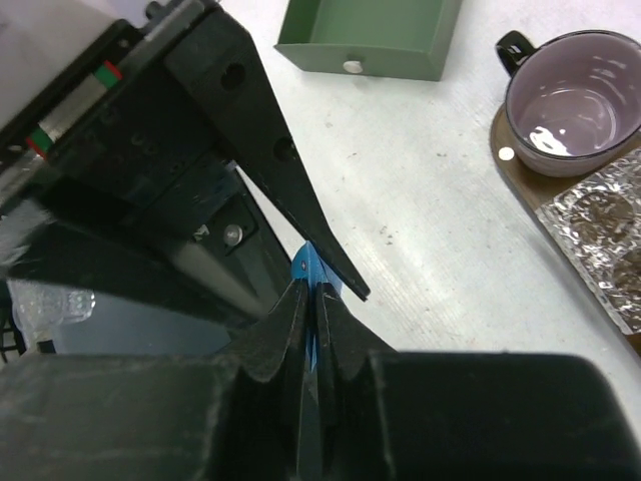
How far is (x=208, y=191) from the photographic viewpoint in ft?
0.556

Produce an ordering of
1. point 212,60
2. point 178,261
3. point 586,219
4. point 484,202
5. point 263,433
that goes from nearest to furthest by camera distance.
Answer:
point 263,433 → point 212,60 → point 178,261 → point 586,219 → point 484,202

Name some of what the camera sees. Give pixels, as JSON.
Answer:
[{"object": "dark brown wooden tray", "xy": [522, 165]}]

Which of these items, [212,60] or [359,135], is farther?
[359,135]

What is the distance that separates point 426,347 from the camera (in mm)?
413

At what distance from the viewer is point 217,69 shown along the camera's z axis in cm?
10.4

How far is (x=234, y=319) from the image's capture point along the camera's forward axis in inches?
6.09

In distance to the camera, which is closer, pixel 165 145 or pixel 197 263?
pixel 165 145

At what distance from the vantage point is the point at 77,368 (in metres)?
0.032

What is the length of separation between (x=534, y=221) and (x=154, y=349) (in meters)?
0.541

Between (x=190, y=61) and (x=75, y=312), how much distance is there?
0.705 metres

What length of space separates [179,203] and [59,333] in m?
0.725

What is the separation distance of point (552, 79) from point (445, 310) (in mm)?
230

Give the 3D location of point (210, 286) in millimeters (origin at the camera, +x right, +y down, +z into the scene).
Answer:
(-41, 18, 149)

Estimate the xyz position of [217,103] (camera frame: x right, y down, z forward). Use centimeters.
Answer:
(-2.8, -3.8, 11.0)

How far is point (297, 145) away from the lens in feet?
1.656

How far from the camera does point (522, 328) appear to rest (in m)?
0.372

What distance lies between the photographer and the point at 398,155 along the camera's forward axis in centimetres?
44.1
